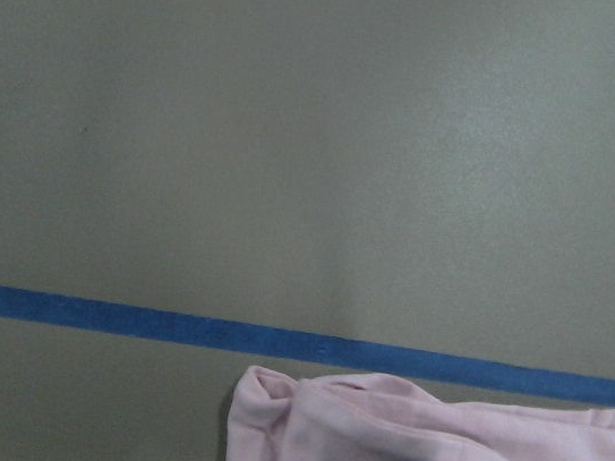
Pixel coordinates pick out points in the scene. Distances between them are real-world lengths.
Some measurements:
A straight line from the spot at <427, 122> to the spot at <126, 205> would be 12.2 centimetres long.
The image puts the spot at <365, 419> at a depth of 16.9 centimetres.
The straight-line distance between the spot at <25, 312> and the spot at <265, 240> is 8.4 centimetres.
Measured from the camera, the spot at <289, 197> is 20.0 centimetres away.
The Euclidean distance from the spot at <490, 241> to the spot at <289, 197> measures 8.0 centimetres.
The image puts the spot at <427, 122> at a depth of 21.5 centimetres.
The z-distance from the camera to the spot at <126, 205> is 19.2 centimetres.
